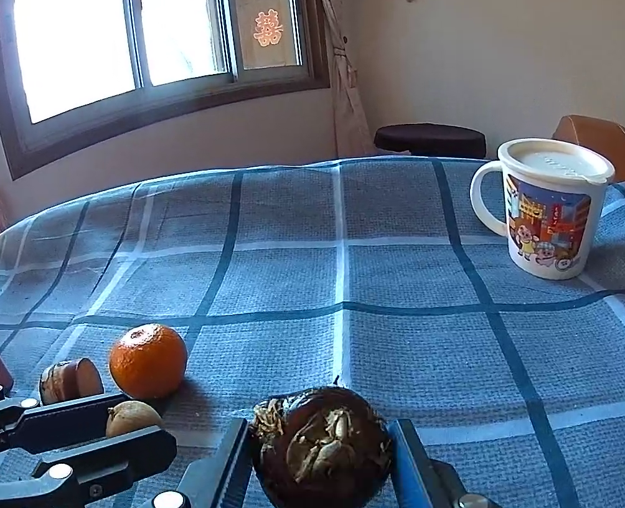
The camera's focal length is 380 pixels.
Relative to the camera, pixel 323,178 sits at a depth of 38.3 centimetres.
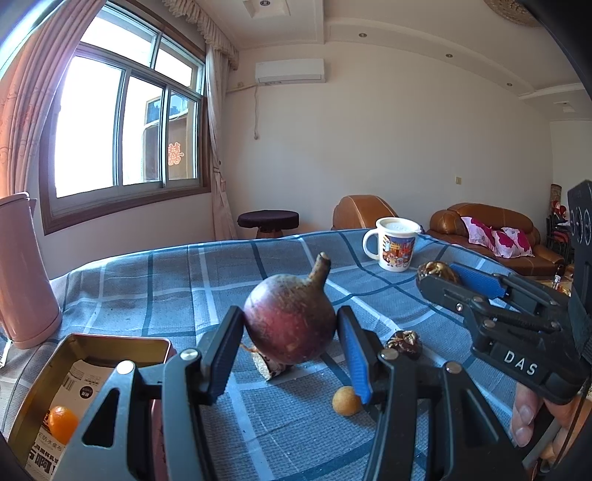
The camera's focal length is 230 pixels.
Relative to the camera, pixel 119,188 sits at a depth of 109.4 centimetres.
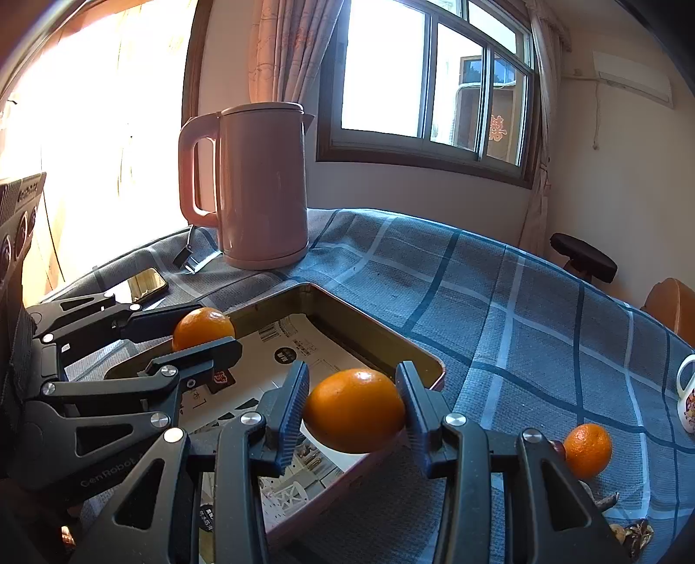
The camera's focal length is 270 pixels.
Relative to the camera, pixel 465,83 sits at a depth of 115.0 centimetres.
